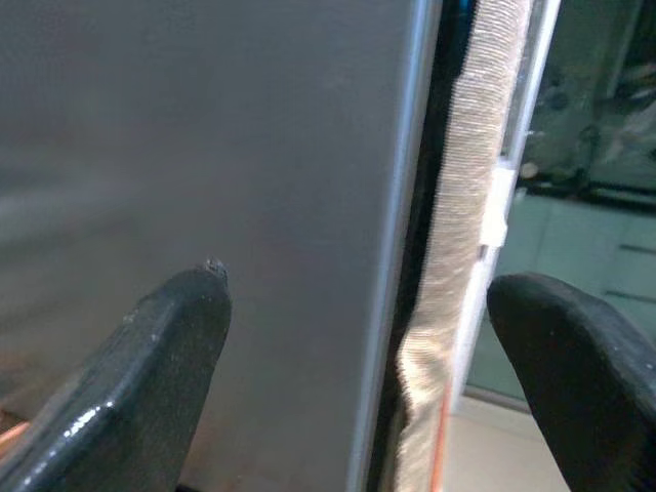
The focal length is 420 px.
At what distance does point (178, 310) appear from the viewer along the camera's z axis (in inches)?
2.92

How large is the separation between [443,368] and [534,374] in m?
0.137

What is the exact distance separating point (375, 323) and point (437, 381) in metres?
0.047

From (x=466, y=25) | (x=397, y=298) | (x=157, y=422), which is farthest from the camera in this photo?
(x=397, y=298)

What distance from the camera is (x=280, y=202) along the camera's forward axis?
206mm

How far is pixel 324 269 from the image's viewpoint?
20.9cm

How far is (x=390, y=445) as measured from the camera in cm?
22.6

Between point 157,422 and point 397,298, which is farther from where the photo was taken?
point 397,298

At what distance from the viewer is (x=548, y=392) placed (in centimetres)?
7.8

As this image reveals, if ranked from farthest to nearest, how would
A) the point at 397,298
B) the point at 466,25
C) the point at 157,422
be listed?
the point at 397,298 → the point at 466,25 → the point at 157,422

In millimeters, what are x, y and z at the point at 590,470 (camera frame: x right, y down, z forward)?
(42, 35, 66)

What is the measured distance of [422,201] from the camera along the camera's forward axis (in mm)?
181

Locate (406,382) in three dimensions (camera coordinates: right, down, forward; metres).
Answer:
(0.039, 0.066, 0.210)

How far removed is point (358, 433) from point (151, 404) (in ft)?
0.634

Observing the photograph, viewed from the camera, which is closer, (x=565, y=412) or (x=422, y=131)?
(x=565, y=412)

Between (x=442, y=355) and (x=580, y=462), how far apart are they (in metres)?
0.144

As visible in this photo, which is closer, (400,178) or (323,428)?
(400,178)

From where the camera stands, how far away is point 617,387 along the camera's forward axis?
0.061 m

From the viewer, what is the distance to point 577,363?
0.229 ft

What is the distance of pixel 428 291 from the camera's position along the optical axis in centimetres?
19.6

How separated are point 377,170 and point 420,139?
0.073 feet

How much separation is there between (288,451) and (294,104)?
0.670ft

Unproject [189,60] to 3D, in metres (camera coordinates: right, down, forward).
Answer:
(-0.067, -0.092, 0.200)
